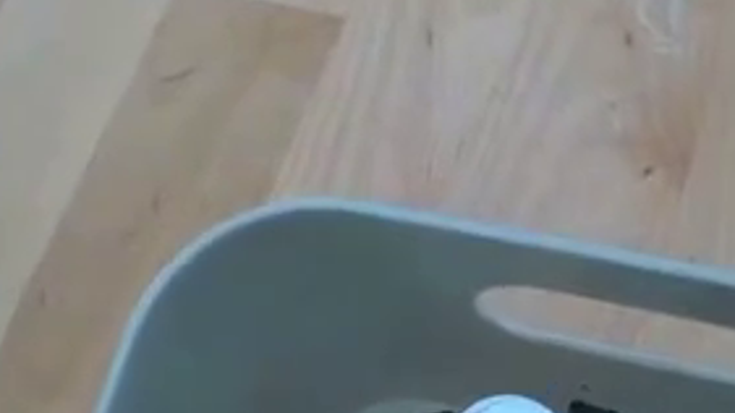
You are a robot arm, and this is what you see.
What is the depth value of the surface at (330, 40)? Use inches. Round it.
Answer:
Approximately 7 in.
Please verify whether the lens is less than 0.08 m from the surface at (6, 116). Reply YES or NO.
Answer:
NO.
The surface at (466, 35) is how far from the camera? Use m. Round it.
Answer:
Approximately 0.17 m.
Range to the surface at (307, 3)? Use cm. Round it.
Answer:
Approximately 18 cm.
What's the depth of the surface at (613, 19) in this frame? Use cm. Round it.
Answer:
Approximately 17 cm.
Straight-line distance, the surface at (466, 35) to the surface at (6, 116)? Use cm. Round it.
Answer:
Approximately 10 cm.
